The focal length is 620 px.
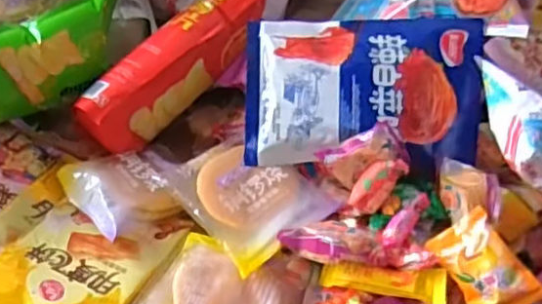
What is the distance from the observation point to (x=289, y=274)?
44.7 cm

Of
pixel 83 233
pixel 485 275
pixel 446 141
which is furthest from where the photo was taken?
pixel 446 141

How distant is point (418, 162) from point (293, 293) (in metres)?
0.14

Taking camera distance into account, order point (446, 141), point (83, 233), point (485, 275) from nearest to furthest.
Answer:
point (485, 275) < point (83, 233) < point (446, 141)

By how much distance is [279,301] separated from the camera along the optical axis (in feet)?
1.39

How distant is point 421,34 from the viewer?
499mm

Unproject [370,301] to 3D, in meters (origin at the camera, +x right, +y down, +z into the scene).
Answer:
(0.070, 0.106, 0.438)

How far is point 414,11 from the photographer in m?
0.52

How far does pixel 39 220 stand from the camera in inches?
18.14

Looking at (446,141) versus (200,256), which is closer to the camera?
(200,256)

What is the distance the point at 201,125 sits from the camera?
560 mm

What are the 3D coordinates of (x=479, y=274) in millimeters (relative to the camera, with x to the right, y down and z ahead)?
(133, 79, 411)

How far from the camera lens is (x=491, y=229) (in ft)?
1.38

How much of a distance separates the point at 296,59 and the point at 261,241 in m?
0.14

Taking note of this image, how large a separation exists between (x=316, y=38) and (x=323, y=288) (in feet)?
0.63

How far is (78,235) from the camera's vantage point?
45.0cm

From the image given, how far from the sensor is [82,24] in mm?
506

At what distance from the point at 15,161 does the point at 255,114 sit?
0.660 feet

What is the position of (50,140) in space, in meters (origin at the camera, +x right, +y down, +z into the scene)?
(-0.192, -0.010, 0.521)

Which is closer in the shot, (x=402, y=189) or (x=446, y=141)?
(x=402, y=189)

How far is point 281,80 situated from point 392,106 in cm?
8.4

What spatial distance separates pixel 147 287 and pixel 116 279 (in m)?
0.02

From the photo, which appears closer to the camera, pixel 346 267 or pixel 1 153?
pixel 346 267
